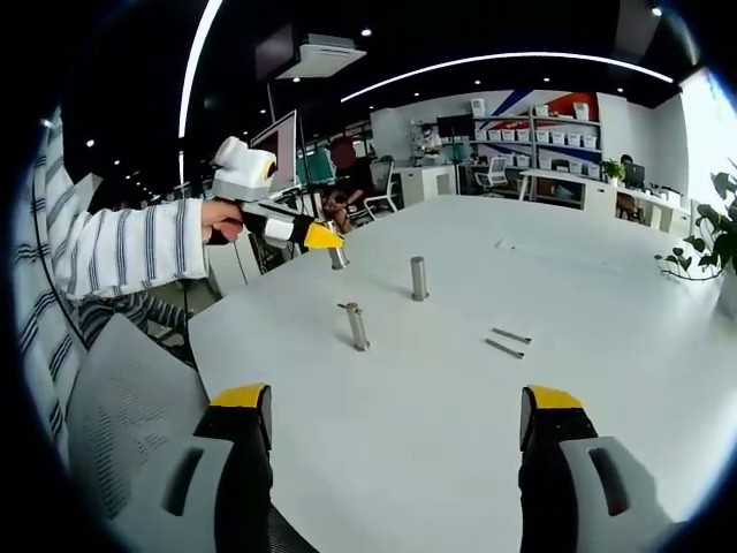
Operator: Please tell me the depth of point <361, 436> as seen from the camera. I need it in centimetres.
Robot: 18.6 centimetres
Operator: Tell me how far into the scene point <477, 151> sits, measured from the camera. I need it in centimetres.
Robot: 453.1 centimetres
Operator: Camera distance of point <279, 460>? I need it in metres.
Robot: 0.163 metres
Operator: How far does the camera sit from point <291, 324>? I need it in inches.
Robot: 14.0 inches
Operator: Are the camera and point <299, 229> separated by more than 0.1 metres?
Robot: yes
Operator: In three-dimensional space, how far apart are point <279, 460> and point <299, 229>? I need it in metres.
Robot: 0.245 metres
